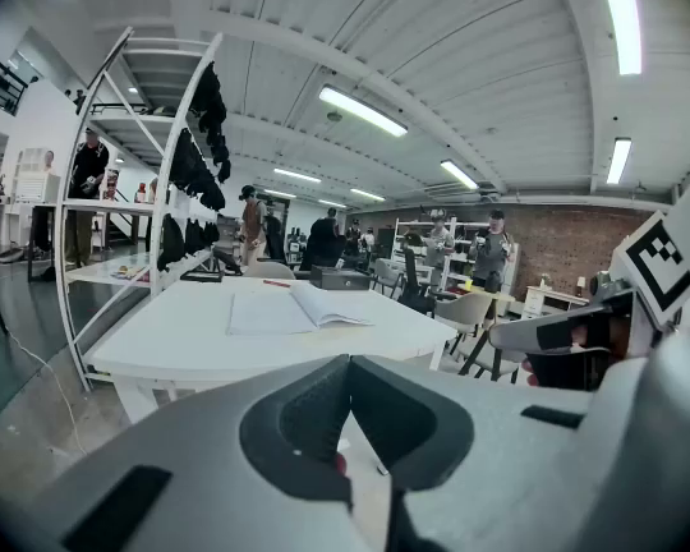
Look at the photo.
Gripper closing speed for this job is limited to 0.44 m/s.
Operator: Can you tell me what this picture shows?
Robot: A wide-angle view past a gripper shows a white table with an open book on it, in a busy workshop-like room with shelves, chairs, several people and a brick wall.
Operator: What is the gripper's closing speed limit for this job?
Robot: 0.44 m/s
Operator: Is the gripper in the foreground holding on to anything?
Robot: No, it doesn't appear to be holding anything.
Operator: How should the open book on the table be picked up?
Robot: Close it gently first, then grip it by the spine so the loose pages don't bend or tear.
Operator: I need the actual distance from the book at (294, 311) to the surface at (368, 166), not the on-screen one. Write numbers in words.
Robot: Fourteen feet
Operator: Judging from the image, how far is the surface at (474, 295) from the surface at (525, 272)? Write numbers in words.
Robot: Eleven feet
Operator: checking depth order, the surface at (302, 155) or the book at (294, 311) nearer the camera?
Robot: The book at (294, 311)
